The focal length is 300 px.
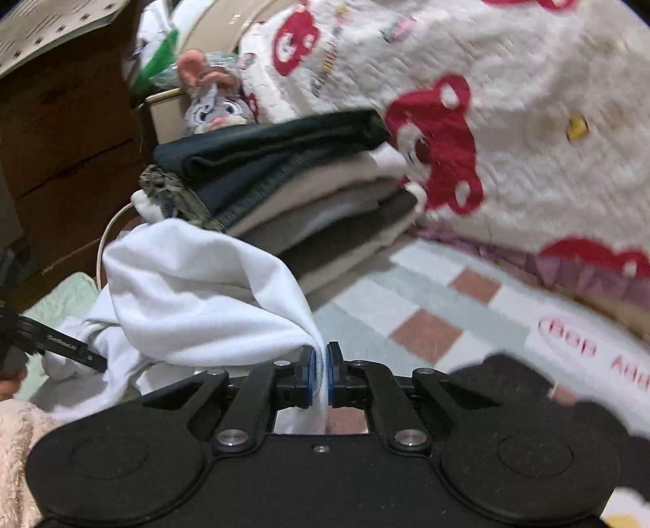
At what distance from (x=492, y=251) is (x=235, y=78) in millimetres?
735

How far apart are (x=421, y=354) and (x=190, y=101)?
33.50 inches

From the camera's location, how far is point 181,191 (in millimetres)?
262

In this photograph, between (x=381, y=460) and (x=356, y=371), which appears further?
(x=356, y=371)

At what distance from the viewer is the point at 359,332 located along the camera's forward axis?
358 mm

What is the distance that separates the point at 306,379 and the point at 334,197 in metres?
0.307

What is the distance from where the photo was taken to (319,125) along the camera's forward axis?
0.305 m

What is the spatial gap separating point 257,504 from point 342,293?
1.265 ft

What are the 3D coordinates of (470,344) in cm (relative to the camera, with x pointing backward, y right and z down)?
(-31.6, 17.5, 7.6)

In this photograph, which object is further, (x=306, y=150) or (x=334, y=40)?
(x=334, y=40)

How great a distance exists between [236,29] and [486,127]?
102.4 cm

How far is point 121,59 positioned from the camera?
1.360 feet

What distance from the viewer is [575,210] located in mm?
292

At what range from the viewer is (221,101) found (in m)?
0.646

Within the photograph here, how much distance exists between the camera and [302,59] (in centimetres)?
57.9

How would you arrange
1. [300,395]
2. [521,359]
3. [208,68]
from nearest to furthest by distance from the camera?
1. [300,395]
2. [521,359]
3. [208,68]

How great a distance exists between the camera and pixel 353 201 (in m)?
0.387

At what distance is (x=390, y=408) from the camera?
68 mm

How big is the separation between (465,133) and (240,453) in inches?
19.04

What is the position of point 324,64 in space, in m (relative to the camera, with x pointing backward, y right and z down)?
(-0.536, 0.010, -0.466)

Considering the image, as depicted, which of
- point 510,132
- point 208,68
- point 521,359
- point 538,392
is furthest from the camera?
point 208,68

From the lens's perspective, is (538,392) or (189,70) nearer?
(538,392)

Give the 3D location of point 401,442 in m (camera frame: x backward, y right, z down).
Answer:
(-0.053, 0.017, 0.033)
